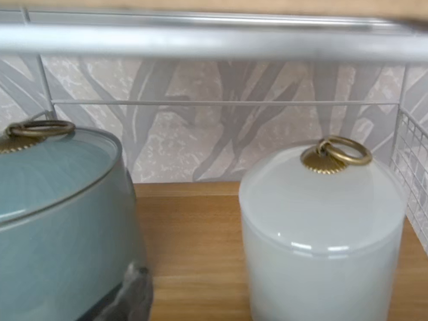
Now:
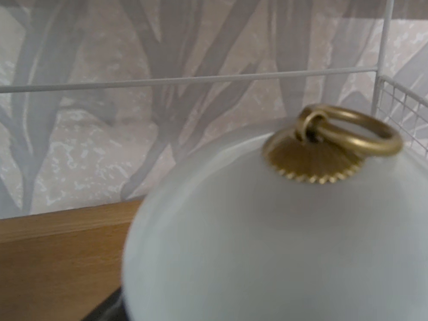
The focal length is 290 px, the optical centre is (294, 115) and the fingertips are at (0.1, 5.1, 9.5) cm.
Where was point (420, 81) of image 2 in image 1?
[425, 98]
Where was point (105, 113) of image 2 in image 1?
[188, 115]
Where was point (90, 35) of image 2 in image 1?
[184, 60]
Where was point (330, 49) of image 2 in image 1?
[354, 72]
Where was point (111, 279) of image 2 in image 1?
[206, 226]
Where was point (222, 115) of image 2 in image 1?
[270, 120]
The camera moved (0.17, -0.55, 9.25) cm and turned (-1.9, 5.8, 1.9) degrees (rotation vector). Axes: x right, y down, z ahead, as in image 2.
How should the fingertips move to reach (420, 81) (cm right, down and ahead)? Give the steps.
Same point in image 1: (425, 98)
Lens distortion: small
Without the rotation = (425, 98) rotated by (1.9, -5.8, -1.9) degrees = (391, 85)
Parallax in x = 391 - 420 = -29 px
Pixels from centre = 391 - 294 = 97 px
Depth = (focal length · move right - pixels from centre · move ahead) / parallax = (290 · 0.17 - 97 · 9.25) / (-29) = (49.3 - 897.25) / (-29) = -847.95 / (-29) = 29.2 cm
Right of the camera ≈ 12.7 cm
Down from the camera ≈ -3.2 cm
From the fingertips = (right, down, depth) - fingertips = (12.7, -3.2, 29.2) - (0.1, 5.1, 9.5) = (12.6, -8.3, 19.7) cm
Between the fingers? no
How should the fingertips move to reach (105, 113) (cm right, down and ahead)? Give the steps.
Same point in image 1: (188, 115)
Lens distortion: small
Without the rotation = (188, 115) rotated by (1.9, -5.8, -1.9) degrees = (153, 109)
Parallax in x = 153 - 105 = 48 px
Pixels from centre = 153 - 294 = -141 px
Depth = (focal length · move right - pixels from centre · move ahead) / parallax = (290 · 0.17 - (-141) · 9.25) / 48 = (49.3 - (-1304.25)) / 48 = 1353.55 / 48 = 28.2 cm
Right of the camera = (x - centre x) · depth / focal length = (105 - 294) · 28.2 / 290 = -18.4 cm
Down from the camera = (y - centre y) · depth / focal length = (113 - 115) · 28.2 / 290 = -0.2 cm
From the fingertips = (right, down, depth) - fingertips = (-18.4, -0.2, 28.2) - (0.1, 5.1, 9.5) = (-18.5, -5.3, 18.7) cm
Between the fingers? no
